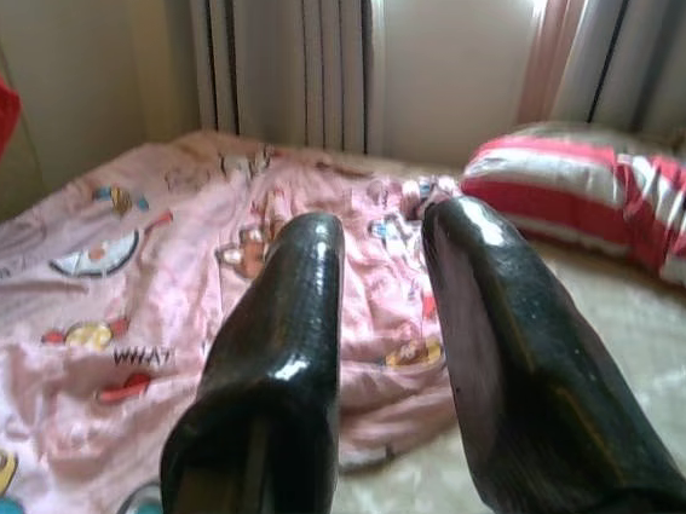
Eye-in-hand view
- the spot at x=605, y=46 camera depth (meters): 1.209
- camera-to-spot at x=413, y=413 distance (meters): 0.585
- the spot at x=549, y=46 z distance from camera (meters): 1.263
